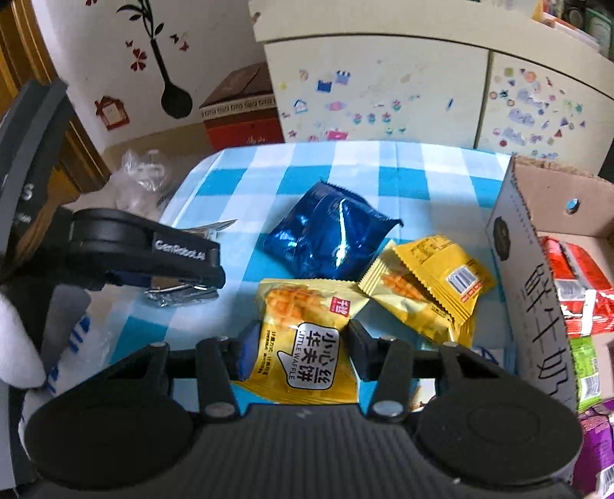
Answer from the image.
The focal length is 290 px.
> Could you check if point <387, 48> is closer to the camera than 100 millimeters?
no
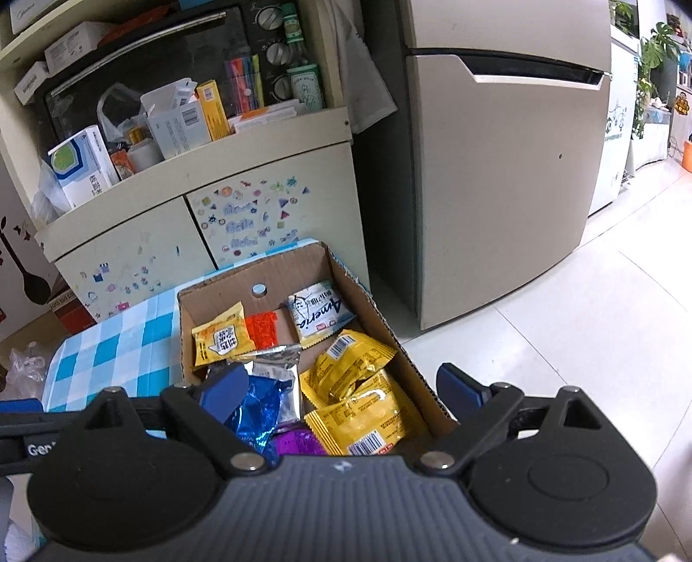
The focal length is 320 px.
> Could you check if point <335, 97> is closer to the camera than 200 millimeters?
no
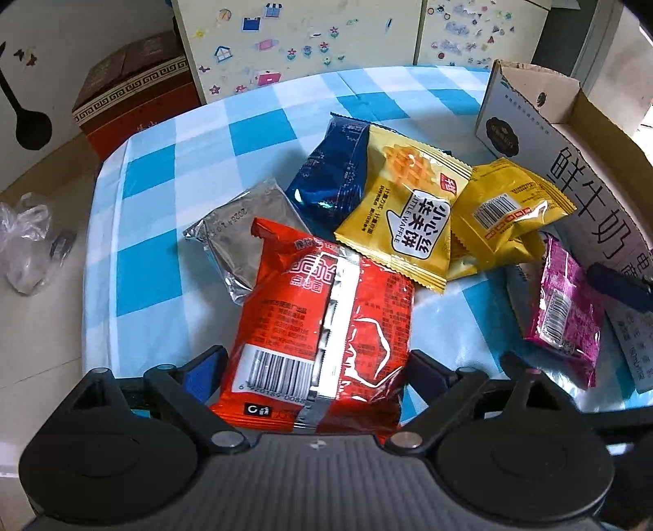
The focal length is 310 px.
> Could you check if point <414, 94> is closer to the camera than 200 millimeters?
no
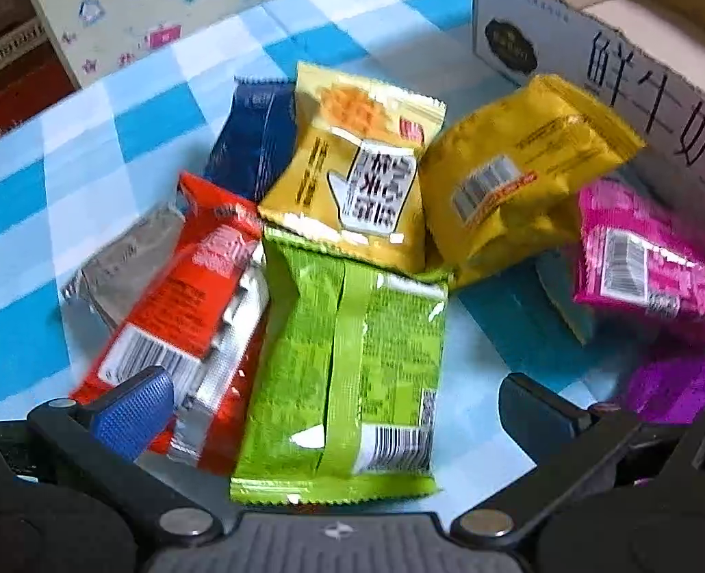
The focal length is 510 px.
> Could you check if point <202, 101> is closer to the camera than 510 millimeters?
yes
